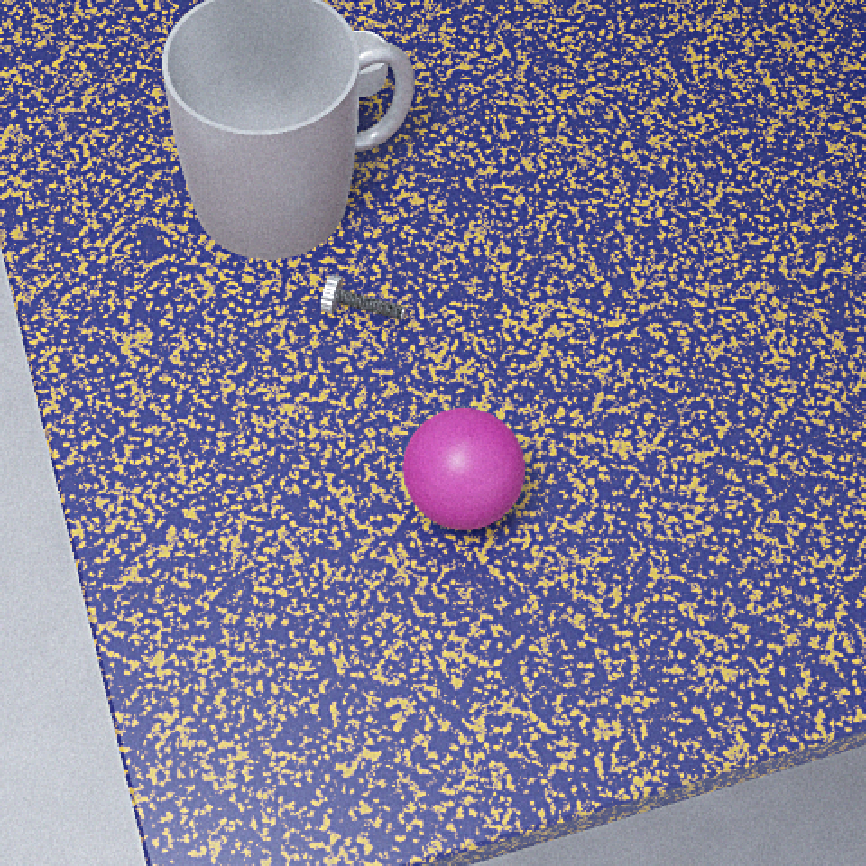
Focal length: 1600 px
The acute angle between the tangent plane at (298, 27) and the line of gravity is 1°.
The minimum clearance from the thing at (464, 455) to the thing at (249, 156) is 13 centimeters.
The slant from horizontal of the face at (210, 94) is 86°.
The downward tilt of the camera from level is 60°.
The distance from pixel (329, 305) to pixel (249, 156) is 9 centimeters.
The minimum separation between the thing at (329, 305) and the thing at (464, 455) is 7 centimeters.
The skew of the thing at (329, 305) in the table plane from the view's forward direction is 78°.
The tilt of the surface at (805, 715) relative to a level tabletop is 0°.
